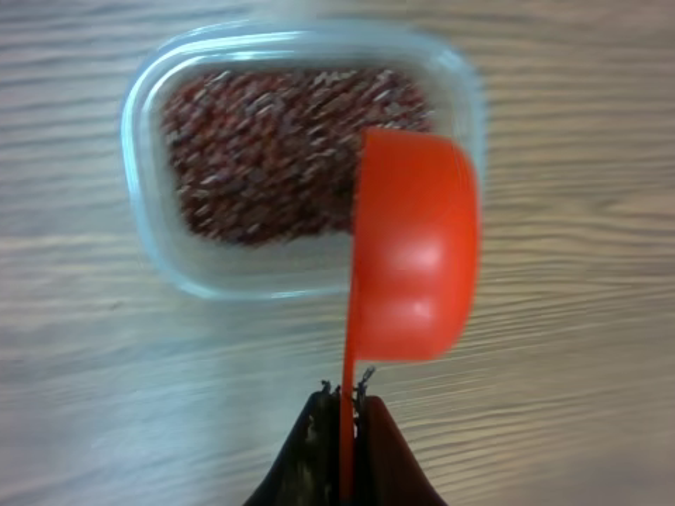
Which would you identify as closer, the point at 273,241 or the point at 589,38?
the point at 273,241

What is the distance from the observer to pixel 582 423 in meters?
0.383

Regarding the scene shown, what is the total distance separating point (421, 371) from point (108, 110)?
26.1 cm

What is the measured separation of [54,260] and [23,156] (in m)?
0.058

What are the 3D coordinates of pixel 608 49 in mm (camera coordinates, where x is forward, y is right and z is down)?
(284, 175, -131)

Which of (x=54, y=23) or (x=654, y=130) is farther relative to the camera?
(x=654, y=130)

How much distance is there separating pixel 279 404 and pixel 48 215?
184mm

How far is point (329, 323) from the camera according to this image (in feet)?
1.011

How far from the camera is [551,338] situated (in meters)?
0.348

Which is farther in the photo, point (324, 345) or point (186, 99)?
point (324, 345)

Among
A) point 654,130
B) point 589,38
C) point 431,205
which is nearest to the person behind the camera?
point 431,205

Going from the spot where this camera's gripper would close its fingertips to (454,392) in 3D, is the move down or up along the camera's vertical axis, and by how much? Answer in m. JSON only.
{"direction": "down", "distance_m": 0.073}

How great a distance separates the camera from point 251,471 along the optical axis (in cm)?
33.5

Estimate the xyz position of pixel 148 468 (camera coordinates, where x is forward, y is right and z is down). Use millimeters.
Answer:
(318, -129, 148)

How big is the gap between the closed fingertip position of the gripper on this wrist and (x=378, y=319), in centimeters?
2.1

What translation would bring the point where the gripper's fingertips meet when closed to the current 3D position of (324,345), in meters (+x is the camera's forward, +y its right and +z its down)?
(0.218, -0.013, 0.028)

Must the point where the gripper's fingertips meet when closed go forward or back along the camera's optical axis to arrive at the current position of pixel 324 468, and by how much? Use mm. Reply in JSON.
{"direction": "back", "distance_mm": 31}

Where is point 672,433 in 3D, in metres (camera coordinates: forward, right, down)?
(0.411, 0.315, 0.170)

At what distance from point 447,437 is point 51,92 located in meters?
0.350

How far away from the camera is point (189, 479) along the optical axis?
327 millimetres

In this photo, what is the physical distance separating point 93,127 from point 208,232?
0.085 meters

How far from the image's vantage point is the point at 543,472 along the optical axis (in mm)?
393

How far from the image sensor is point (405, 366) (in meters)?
0.330

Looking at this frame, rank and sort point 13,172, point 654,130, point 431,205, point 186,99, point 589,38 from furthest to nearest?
point 654,130 > point 589,38 > point 13,172 > point 186,99 > point 431,205

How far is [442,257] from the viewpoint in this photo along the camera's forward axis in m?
0.096

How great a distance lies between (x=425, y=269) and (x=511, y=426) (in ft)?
1.085

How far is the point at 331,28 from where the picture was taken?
0.830ft
